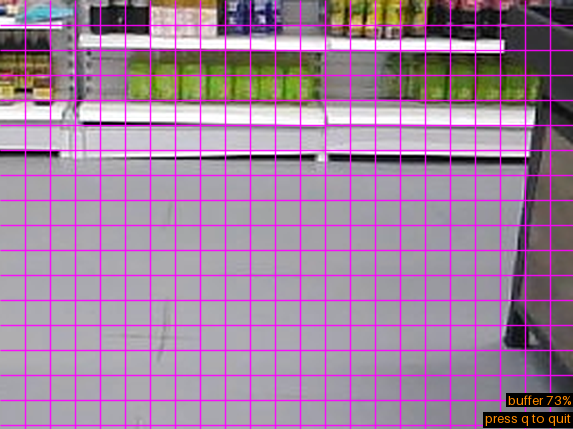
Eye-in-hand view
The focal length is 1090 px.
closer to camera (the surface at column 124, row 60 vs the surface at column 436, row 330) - the surface at column 436, row 330
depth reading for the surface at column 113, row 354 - 2.4 m
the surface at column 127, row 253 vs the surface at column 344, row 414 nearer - the surface at column 344, row 414
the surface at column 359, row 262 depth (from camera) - 3.0 m
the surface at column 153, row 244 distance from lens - 3.1 m
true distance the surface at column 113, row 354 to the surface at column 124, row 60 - 2.0 m
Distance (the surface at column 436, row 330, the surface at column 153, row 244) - 0.9 m
